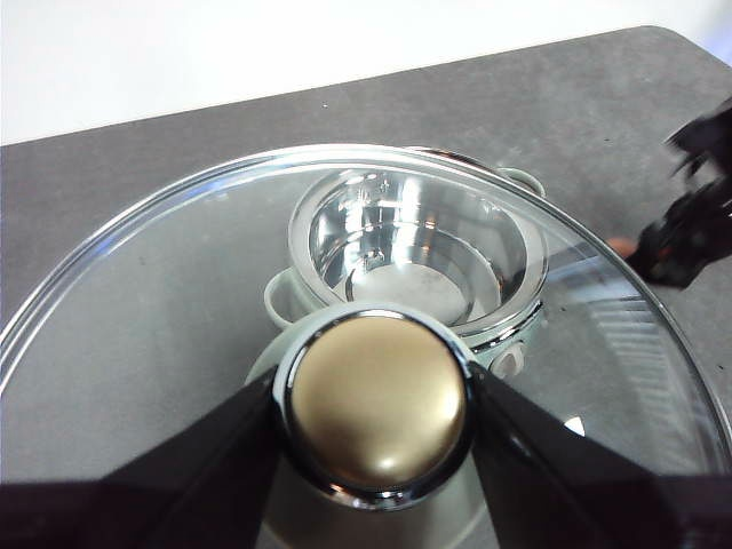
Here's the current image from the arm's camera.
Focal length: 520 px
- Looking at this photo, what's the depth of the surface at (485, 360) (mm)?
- 422mm
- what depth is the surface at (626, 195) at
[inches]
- 28.3in
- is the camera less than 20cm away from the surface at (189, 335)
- No
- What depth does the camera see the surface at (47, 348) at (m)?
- 0.530m
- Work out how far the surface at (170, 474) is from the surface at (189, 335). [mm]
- 495mm
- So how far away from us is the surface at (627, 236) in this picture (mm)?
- 668mm
